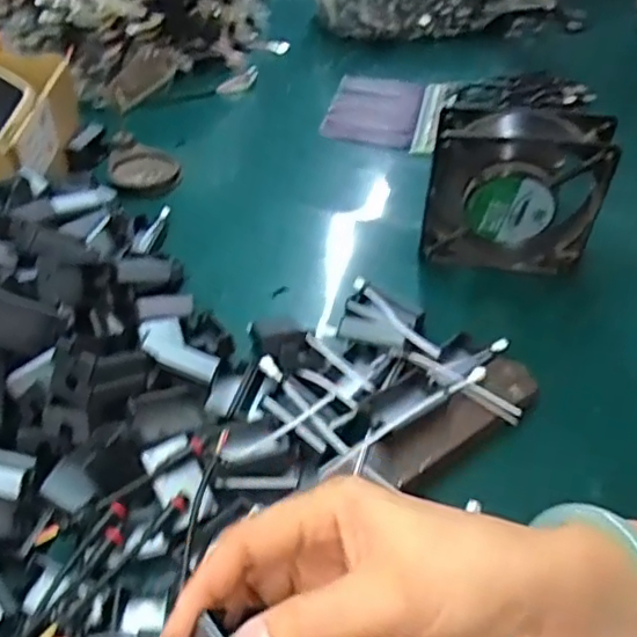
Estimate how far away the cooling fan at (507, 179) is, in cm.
52.8
